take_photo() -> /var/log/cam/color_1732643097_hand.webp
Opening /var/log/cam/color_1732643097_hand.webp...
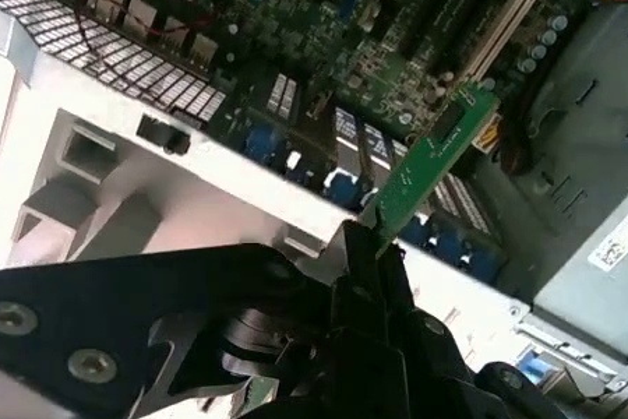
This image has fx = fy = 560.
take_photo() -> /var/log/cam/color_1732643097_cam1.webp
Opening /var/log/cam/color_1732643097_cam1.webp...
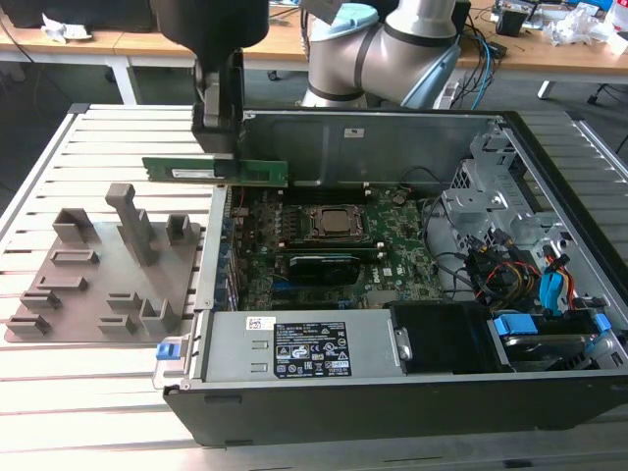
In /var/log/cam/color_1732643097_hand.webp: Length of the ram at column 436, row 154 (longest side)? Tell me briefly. Probably 1.8 inches.
